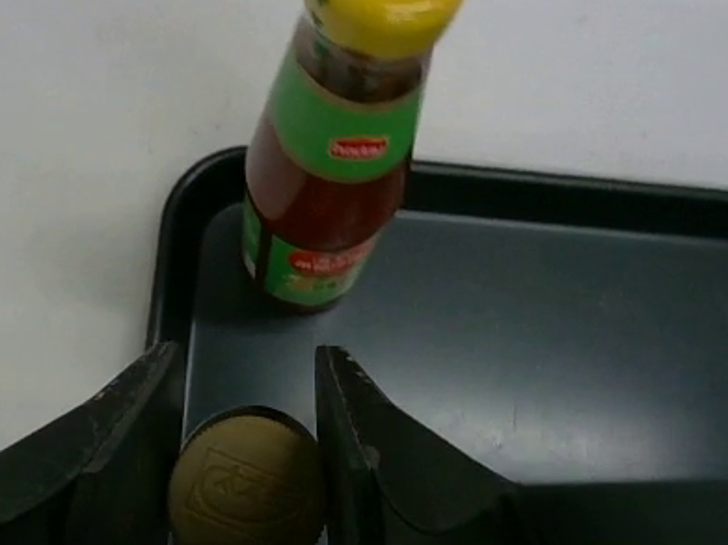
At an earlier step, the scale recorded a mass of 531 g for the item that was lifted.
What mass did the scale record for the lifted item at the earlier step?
The scale recorded a mass of 531 g.
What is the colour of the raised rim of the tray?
Black
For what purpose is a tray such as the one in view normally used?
Holding or carrying items
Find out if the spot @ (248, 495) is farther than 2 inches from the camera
yes
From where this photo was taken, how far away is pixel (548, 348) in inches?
roughly 13.1 inches
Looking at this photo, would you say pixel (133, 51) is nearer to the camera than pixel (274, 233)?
no
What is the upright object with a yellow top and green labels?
It is a glass bottle containing a dark red sauce or similar liquid.
